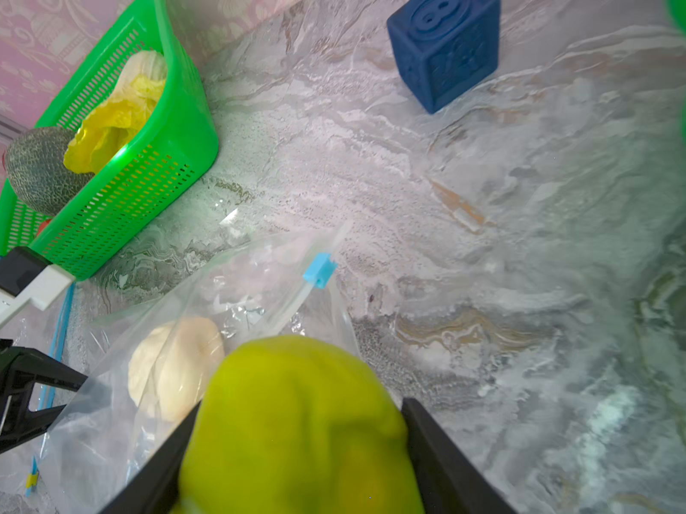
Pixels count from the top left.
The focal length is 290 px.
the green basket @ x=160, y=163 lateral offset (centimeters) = left by 15.9
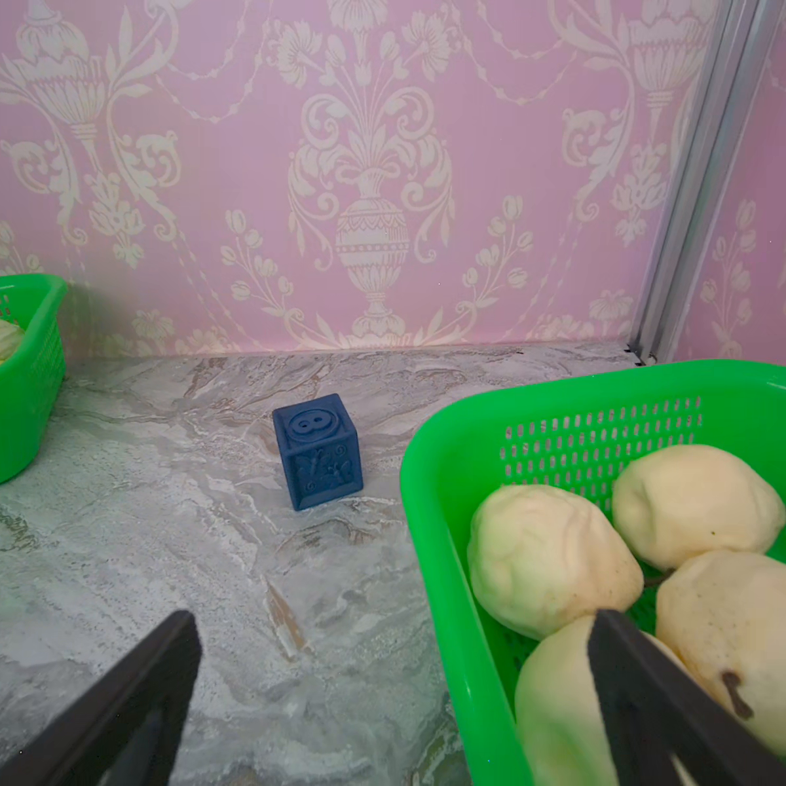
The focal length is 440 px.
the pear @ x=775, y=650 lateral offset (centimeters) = right by 14.2
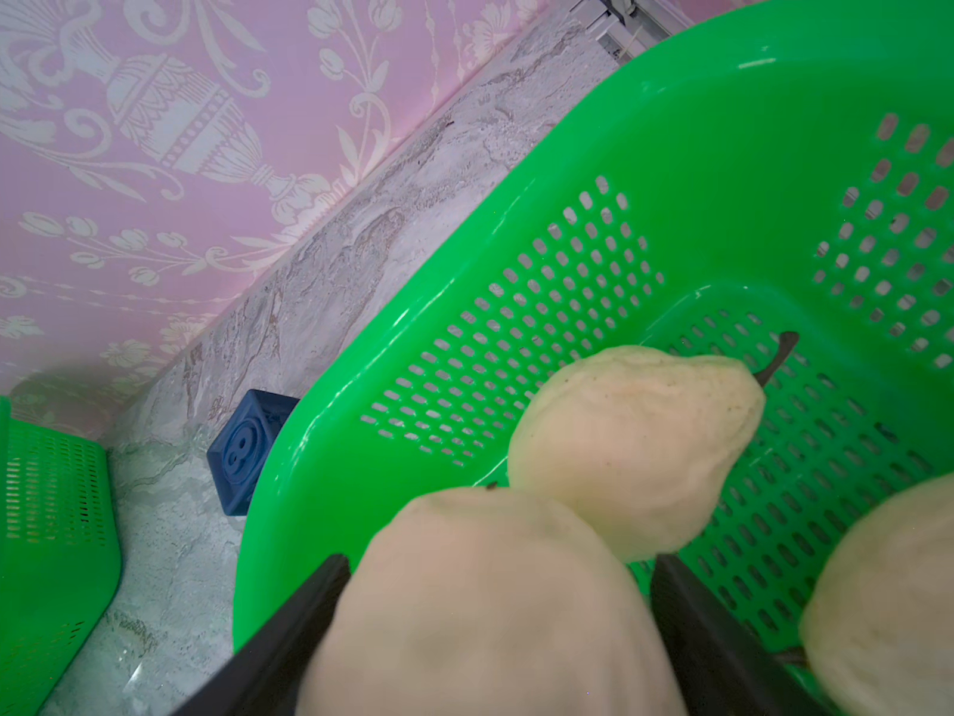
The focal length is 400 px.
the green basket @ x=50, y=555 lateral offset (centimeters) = left by 37.0
